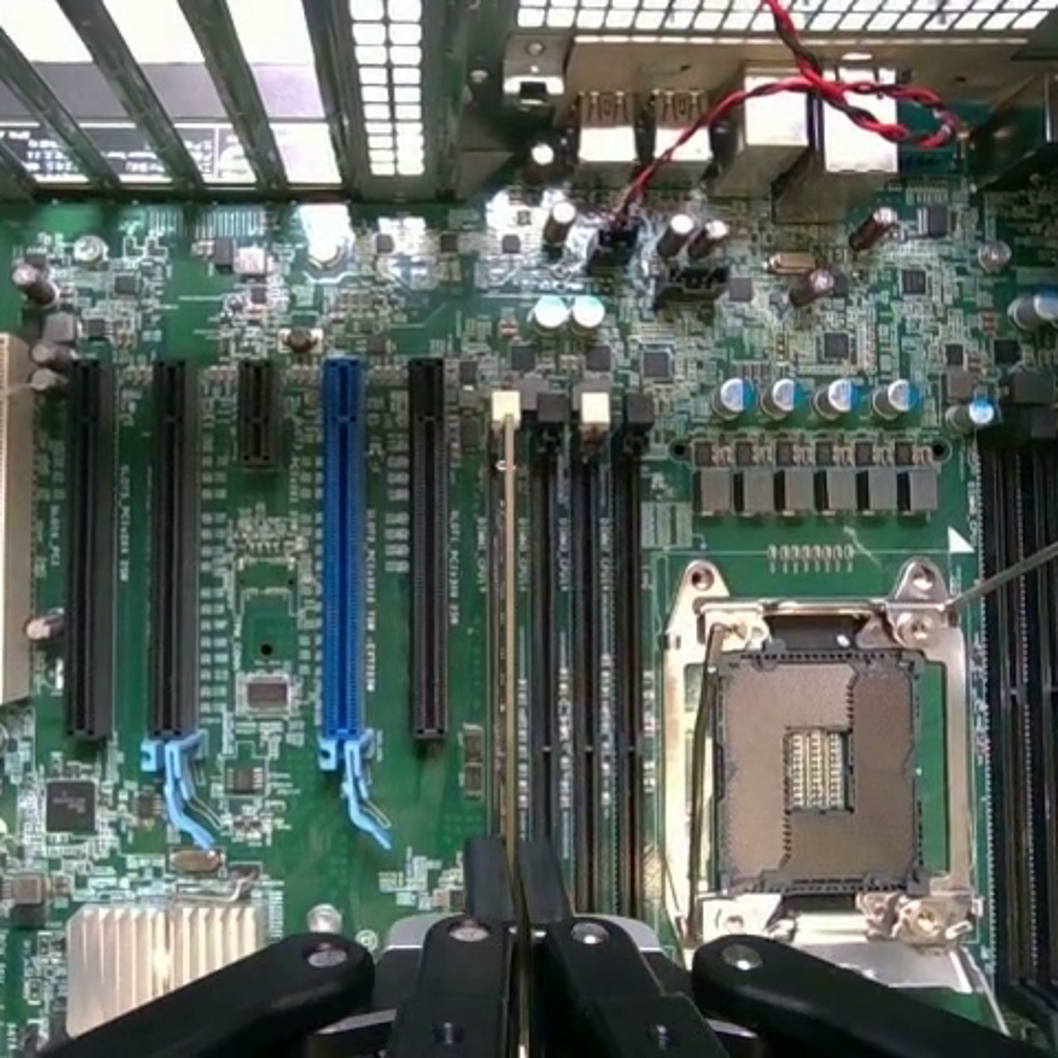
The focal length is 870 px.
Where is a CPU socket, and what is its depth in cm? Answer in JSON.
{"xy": [814, 763], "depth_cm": 21.4}
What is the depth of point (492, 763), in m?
0.214
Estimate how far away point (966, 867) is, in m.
0.214
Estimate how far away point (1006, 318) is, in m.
0.222
